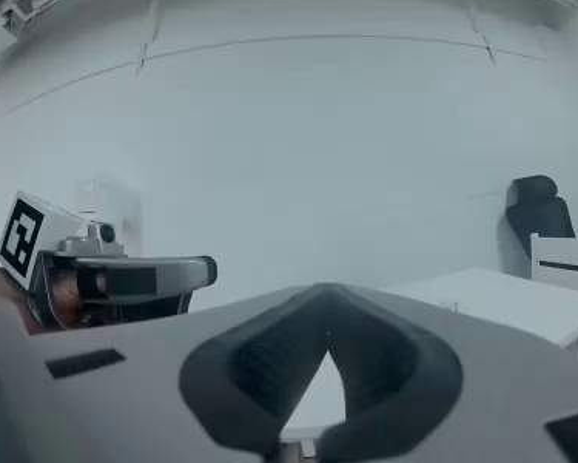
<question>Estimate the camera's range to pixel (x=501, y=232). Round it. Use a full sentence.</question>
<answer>In this image, the depth of pixel (x=501, y=232) is roughly 1.04 metres.</answer>
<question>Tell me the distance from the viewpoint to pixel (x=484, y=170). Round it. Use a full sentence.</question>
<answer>Looking through the camera, pixel (x=484, y=170) is about 1.02 metres away.</answer>
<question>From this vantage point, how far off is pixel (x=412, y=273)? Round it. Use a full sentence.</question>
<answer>The distance from the camera to pixel (x=412, y=273) is 1.11 metres.</answer>
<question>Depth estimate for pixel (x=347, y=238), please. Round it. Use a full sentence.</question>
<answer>Relative to the camera, pixel (x=347, y=238) sits at a depth of 1.12 metres.</answer>
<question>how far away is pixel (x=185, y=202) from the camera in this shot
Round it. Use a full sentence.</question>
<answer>Seen from the camera, pixel (x=185, y=202) lies at a depth of 1.19 metres.</answer>
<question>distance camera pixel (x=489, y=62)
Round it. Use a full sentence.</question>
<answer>Along the camera's viewing axis, pixel (x=489, y=62) is 0.94 metres out.</answer>
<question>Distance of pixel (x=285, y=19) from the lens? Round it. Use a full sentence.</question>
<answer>As far as I can tell, pixel (x=285, y=19) is 1.07 metres from the camera.</answer>
